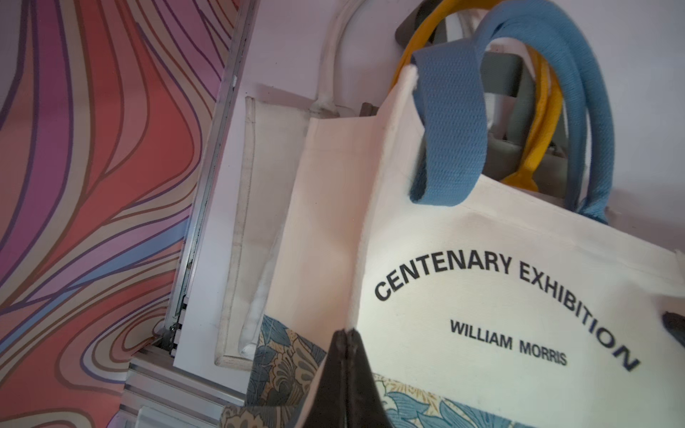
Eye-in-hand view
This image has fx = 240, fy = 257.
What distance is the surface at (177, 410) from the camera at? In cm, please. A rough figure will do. 34 cm
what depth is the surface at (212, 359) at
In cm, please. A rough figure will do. 33 cm
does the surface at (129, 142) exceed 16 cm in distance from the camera Yep
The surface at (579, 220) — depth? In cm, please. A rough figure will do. 17 cm
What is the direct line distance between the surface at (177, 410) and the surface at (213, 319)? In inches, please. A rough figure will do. 5 in
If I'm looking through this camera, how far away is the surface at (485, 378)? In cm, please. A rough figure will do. 16 cm
